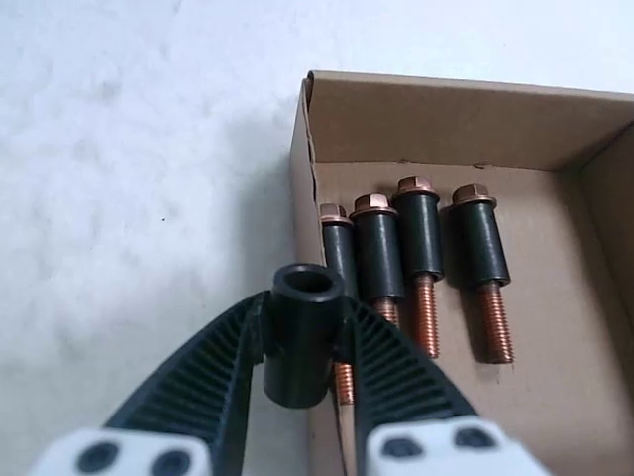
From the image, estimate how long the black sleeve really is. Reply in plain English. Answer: It measures roughly 42 mm.
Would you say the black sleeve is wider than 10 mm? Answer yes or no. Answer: yes
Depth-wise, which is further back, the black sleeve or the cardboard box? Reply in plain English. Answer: That's the cardboard box.
